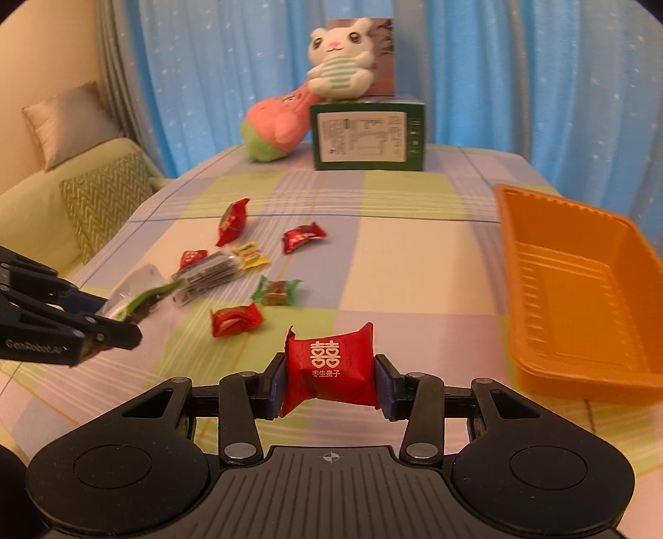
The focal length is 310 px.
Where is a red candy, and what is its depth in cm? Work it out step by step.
Location: (298, 236)
Endpoints: (283, 244), (320, 227)
Span in pixels = √((320 - 283)² + (244 - 227)²) = 41 px
Actual span ≈ 4.8 cm
Depth = focal length · actual span / span in pixels = 310 · 4.8 / 41 = 36.3 cm
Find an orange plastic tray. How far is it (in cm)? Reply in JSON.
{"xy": [585, 277], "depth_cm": 27.6}
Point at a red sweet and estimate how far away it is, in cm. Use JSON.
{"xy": [233, 221], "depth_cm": 36.2}
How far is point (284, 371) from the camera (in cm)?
11.8
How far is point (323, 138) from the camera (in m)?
0.512
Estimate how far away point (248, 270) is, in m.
0.335
